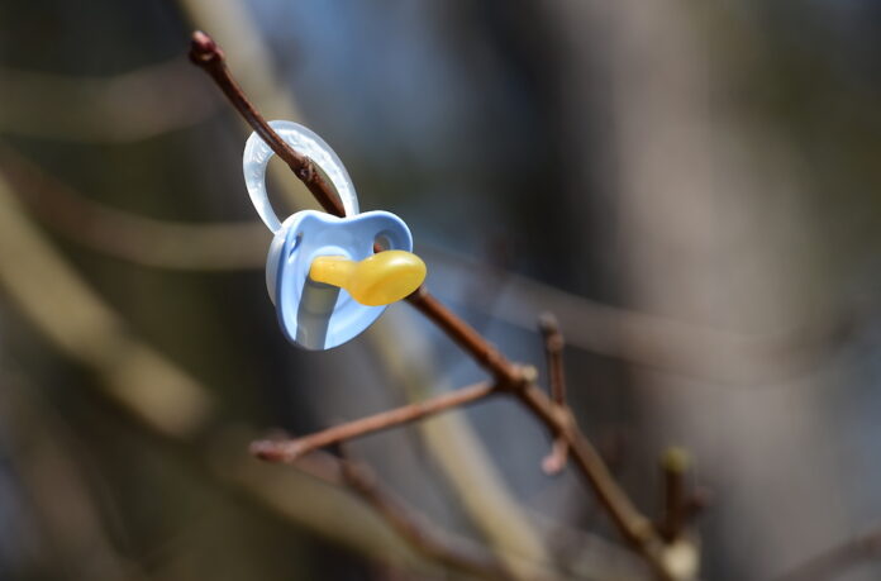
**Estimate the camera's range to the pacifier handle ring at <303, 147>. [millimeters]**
349

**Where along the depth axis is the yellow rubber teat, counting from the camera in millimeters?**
322

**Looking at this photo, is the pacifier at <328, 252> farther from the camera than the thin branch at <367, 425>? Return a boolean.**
False

